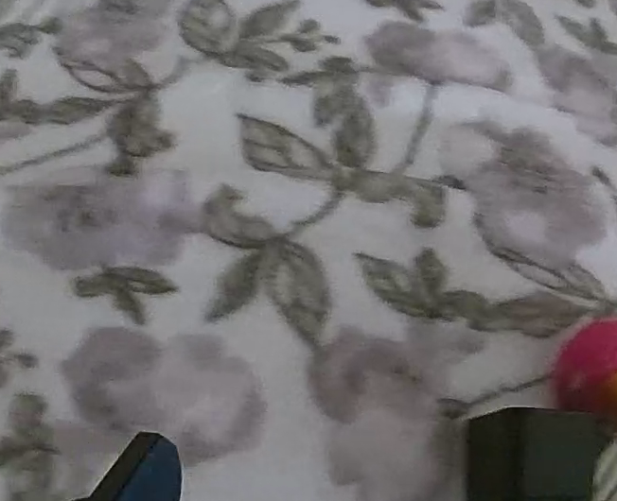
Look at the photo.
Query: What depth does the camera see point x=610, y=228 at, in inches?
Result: about 8.1 inches
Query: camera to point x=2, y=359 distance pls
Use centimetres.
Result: about 18.1 centimetres
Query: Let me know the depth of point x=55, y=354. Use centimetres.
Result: about 18.3 centimetres
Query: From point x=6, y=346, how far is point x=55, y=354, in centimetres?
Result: about 2.0 centimetres
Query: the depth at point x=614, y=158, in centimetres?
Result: about 23.4 centimetres
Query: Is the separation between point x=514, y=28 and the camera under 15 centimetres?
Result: no
